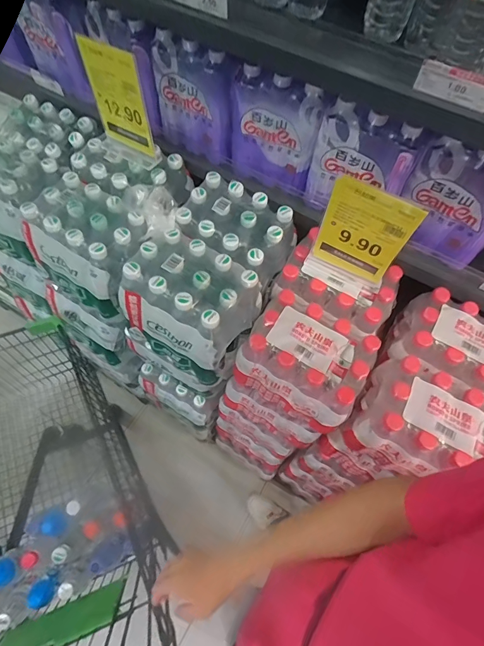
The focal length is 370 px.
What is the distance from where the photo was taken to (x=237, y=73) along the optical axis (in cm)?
67.2

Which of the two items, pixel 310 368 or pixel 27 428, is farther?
pixel 27 428

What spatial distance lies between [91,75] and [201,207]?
0.317 m

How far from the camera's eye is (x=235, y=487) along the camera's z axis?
1.460 metres

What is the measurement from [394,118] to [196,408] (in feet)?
2.713

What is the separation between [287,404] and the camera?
2.474ft

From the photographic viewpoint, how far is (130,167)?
0.827 metres

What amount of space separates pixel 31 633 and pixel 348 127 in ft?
3.730

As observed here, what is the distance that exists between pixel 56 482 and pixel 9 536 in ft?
0.545

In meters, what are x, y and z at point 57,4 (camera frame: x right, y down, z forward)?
(-0.376, -0.648, 0.760)

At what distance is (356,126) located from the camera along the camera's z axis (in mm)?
623

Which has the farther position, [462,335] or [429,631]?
[462,335]

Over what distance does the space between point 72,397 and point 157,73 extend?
0.897 metres

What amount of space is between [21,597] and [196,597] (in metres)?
0.574

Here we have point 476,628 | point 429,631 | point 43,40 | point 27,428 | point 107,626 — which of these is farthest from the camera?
point 27,428

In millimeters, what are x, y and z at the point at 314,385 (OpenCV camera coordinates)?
(130, 113, 672)

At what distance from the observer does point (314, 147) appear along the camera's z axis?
700 mm

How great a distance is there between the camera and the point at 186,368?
82.8 centimetres

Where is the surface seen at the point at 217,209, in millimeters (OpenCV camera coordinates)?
(-51, -236, 777)

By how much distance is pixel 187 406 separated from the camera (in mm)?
1087

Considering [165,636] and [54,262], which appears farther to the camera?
[54,262]

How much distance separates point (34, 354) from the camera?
101.2cm

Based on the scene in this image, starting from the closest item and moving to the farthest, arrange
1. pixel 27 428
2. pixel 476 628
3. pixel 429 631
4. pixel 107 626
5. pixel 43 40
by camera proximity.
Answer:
pixel 476 628, pixel 429 631, pixel 107 626, pixel 43 40, pixel 27 428
